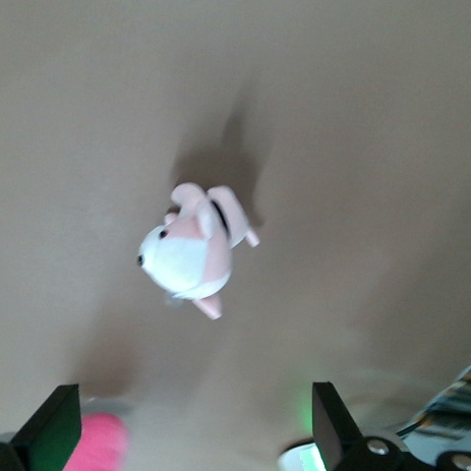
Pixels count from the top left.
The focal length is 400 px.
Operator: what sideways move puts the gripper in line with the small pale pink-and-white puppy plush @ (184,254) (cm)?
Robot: 3.0cm to the left
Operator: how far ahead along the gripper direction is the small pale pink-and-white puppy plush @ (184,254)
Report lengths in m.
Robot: 0.301m
